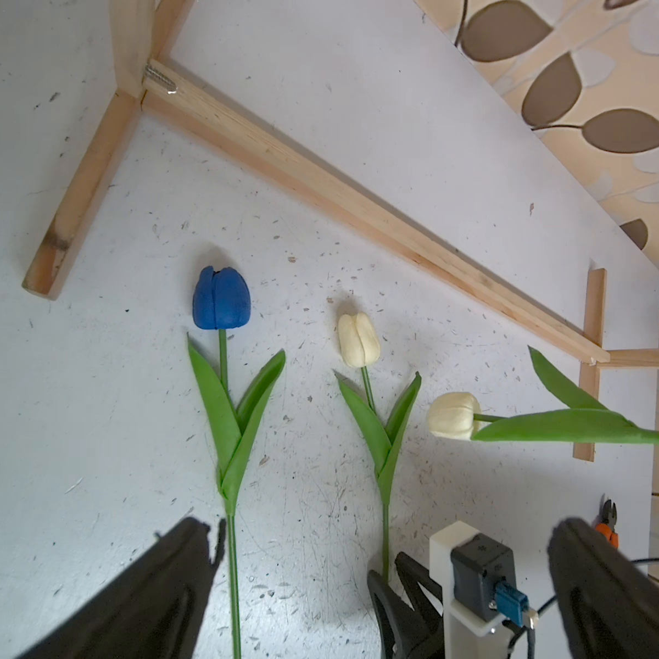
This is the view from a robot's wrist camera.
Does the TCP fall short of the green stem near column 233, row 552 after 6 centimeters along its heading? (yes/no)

yes

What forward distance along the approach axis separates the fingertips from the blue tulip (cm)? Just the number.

16.3

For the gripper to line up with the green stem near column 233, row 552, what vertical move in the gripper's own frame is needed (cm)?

down: 16.1

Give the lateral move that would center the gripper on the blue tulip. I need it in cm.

left: 10.6

